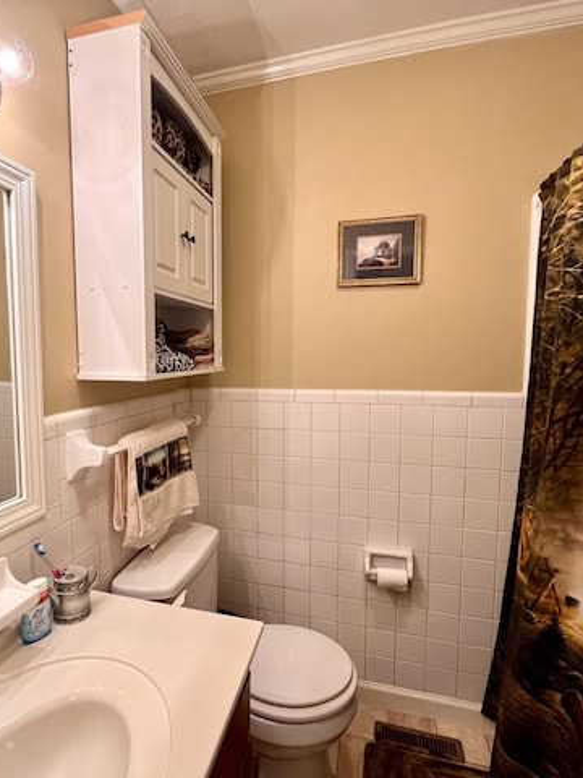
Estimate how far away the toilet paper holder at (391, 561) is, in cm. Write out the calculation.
Edges: (363, 561), (414, 564)
Real size ≈ 19.9 cm
Apparent size = √((414 − 363)² + (564 − 561)²) = 51 px
Focal length ≈ 420 px
Depth = focal length × real size / apparent size = 420 × 19.9 / 51 = 163.9 cm
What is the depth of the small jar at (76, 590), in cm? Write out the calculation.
Edges: (72, 565), (72, 623)
Real size ≈ 13.7 cm
Apparent size = 623 − 565 = 58 px
Depth = focal length × real size / apparent size = 420 × 13.7 / 58 = 99.2 cm
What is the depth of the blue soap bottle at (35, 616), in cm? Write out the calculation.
Edges: (36, 578), (36, 642)
Real size ≈ 14.0 cm
Apparent size = 642 − 578 = 64 px
Depth = focal length × real size / apparent size = 420 × 14.0 / 64 = 91.9 cm
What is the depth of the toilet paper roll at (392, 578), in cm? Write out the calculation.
Edges: (375, 578), (409, 580)
Real size ≈ 12.6 cm
Apparent size = √((409 − 375)² + (580 − 578)²) = 34 px
Depth = focal length × real size / apparent size = 420 × 12.6 / 34 = 155.6 cm
